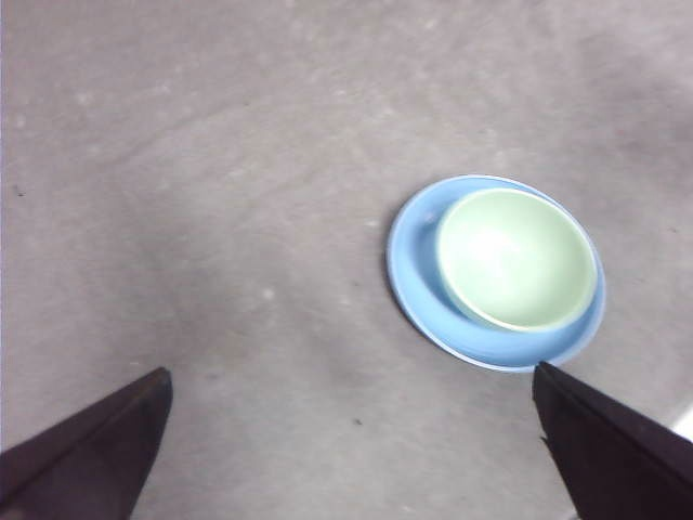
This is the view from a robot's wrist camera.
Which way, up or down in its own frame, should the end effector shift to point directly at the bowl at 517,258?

down

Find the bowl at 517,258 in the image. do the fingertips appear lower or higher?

lower

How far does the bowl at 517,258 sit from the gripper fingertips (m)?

approx. 0.398 m

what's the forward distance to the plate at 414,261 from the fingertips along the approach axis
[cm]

approx. 33.3 cm

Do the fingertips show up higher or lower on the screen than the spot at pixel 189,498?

higher

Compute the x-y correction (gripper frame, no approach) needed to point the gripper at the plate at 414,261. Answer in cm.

5.6 cm right, 9.4 cm down

